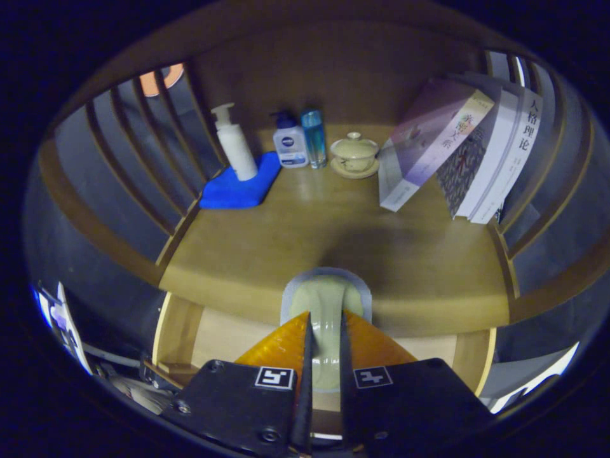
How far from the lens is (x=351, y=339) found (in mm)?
94

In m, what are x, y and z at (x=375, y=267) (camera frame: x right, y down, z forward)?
(0.084, 0.053, 0.231)

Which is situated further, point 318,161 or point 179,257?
point 318,161

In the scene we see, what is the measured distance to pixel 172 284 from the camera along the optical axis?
0.898 ft

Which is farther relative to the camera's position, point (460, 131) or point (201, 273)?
point (201, 273)

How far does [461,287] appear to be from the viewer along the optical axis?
0.595 ft

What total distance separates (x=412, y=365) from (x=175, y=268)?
35.8 centimetres

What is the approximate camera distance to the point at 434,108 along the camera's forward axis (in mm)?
165

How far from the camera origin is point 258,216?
1.088ft

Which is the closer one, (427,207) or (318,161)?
(427,207)

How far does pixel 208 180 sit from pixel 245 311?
12.64 inches

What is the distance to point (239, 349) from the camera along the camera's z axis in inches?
11.54

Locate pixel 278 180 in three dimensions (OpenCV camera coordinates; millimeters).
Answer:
(-53, -107, 389)

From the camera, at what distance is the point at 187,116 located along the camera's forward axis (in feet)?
0.994

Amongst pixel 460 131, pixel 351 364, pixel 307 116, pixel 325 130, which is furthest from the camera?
pixel 325 130

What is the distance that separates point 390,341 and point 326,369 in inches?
1.69

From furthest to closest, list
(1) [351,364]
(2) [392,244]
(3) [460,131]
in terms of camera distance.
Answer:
(2) [392,244]
(3) [460,131]
(1) [351,364]

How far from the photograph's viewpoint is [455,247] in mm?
218

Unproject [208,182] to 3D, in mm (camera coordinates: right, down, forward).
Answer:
(-207, -113, 391)

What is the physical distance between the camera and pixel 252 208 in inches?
13.70

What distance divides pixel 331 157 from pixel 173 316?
0.460 meters

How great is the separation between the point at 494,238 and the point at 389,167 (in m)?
0.208

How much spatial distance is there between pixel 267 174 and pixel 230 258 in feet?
0.649
